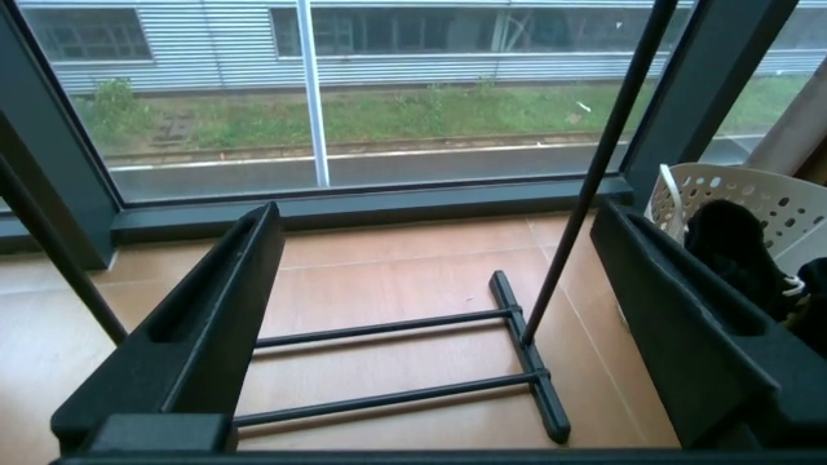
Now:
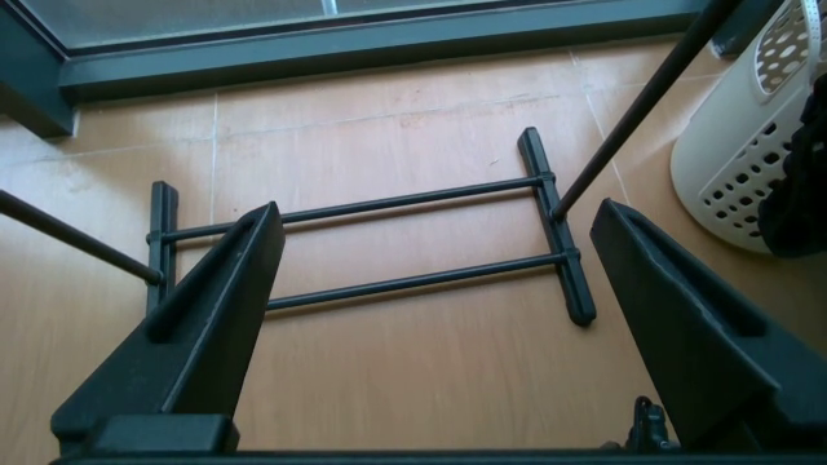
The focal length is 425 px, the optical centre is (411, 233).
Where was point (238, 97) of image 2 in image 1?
hidden
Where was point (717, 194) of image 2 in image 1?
hidden
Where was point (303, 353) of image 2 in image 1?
out of view
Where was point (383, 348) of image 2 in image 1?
out of view
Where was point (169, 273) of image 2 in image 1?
hidden
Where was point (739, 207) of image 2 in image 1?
hidden
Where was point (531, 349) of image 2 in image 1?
out of view
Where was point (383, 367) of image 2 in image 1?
out of view
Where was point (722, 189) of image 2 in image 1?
hidden
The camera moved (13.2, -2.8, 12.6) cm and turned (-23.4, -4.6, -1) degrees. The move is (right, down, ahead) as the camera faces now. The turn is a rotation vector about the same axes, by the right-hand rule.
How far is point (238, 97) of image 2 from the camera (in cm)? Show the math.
Match in image 1: hidden, so can't triangulate
Depth by eye ≈ 83.6 cm
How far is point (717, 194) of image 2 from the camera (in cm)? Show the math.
Match in image 1: hidden, so can't triangulate
Depth by eye ≈ 66.7 cm
